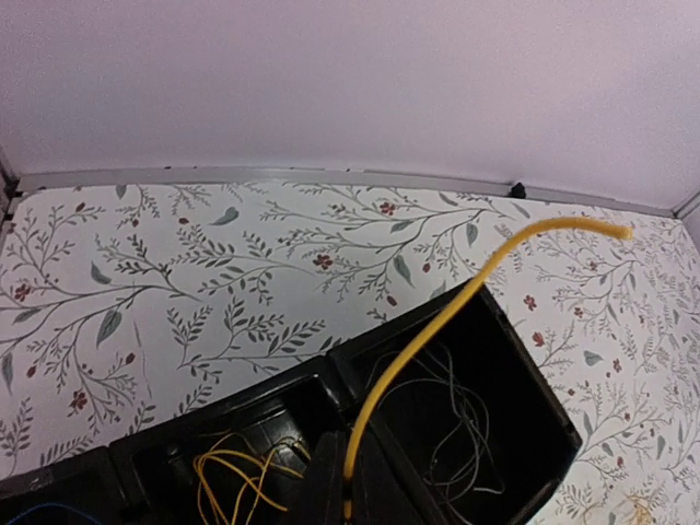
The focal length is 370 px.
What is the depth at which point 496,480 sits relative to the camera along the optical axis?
0.786 ft

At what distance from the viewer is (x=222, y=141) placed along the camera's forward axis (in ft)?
1.092

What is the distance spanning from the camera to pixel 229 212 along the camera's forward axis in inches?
12.37

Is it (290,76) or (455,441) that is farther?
(290,76)

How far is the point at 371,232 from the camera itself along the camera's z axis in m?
0.340

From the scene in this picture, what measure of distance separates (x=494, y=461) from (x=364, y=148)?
0.318 metres

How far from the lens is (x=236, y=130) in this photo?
32.6 centimetres

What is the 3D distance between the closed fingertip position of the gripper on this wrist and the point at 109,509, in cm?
13.1

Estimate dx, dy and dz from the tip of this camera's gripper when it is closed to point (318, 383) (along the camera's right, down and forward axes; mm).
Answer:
(-14, 12, 87)

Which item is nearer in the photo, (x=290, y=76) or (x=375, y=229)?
(x=290, y=76)

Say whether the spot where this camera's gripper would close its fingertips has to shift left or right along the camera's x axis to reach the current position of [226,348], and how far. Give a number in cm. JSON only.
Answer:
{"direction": "left", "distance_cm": 8.6}

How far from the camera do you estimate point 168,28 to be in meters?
0.222

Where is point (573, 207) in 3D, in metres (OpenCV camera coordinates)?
(0.323, -0.071, 0.461)

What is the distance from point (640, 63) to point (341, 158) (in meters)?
0.372

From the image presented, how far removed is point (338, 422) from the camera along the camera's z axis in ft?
0.600

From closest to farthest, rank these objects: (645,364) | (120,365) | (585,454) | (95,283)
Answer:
(120,365), (95,283), (585,454), (645,364)

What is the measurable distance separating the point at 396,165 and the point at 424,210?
69mm

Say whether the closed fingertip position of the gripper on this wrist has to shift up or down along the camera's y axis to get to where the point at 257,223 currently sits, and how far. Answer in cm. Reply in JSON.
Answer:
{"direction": "up", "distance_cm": 8.1}

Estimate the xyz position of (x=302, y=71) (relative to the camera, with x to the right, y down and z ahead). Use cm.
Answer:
(-3.7, -15.5, 28.4)

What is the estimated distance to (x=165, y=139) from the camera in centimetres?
31.4

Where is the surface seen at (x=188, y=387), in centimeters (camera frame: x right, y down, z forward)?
(-10.9, 9.0, 23.1)

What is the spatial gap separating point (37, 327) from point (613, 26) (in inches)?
22.84

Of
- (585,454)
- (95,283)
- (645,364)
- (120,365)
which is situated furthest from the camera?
(645,364)

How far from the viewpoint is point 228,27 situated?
0.773 feet

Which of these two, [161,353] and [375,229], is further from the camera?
[375,229]

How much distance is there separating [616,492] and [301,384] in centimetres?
34.6

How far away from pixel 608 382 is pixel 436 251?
0.244 metres
